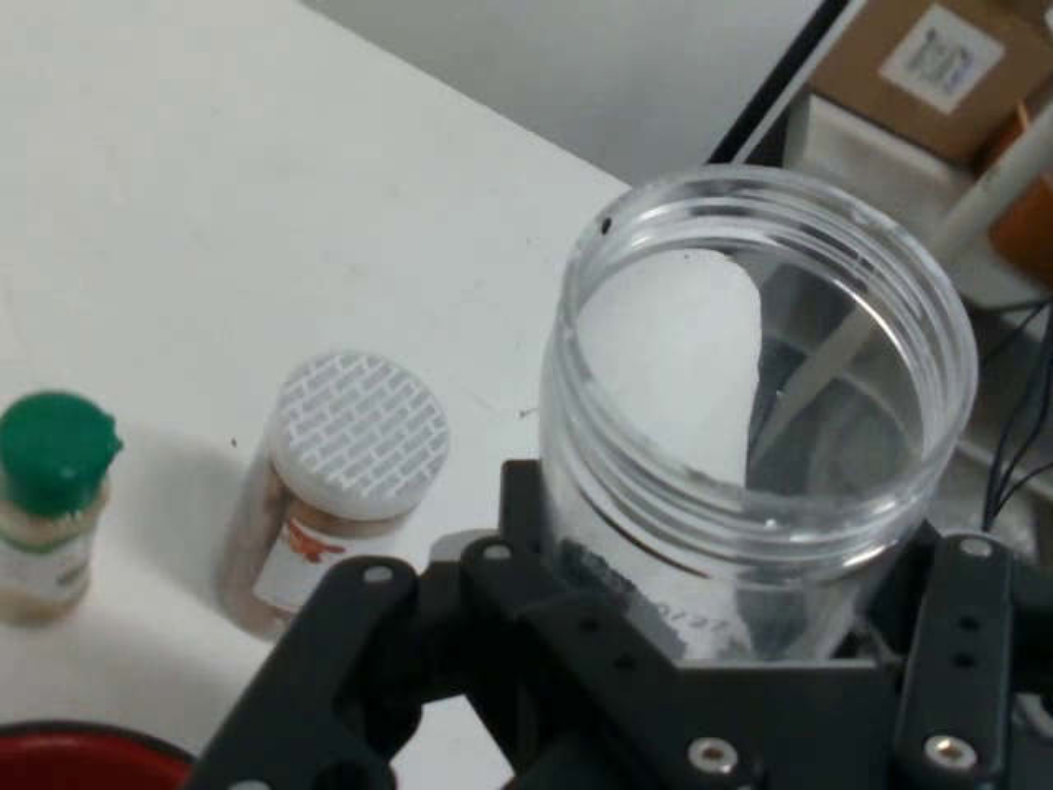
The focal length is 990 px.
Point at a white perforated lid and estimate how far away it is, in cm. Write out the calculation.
Pixel: (349, 469)
Opposite edges: (279, 397), (435, 475)
Apparent size = sqrt((435 - 279)**2 + (475 - 397)**2) = 174 px
Physical size ~ 6.1 cm
Depth = focal length * physical size / apparent size = 990 * 6.1 / 174 = 34.7 cm
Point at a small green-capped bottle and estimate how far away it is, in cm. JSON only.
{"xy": [53, 496], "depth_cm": 32.2}
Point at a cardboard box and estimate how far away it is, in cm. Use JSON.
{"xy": [930, 68], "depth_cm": 112.7}
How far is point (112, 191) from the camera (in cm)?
52.8
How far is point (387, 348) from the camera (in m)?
0.543
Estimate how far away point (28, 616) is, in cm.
37.7
